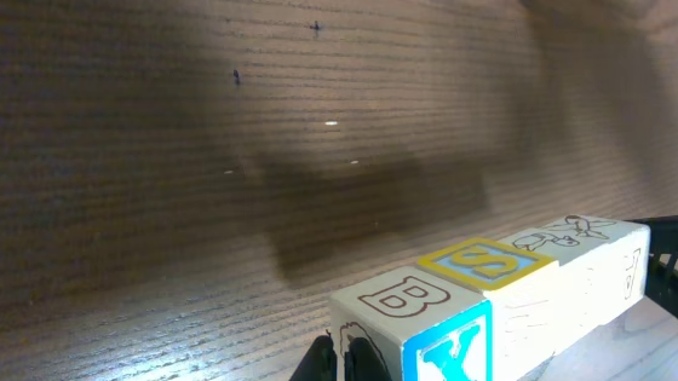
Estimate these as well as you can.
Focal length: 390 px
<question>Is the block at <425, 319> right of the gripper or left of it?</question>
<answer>right</answer>
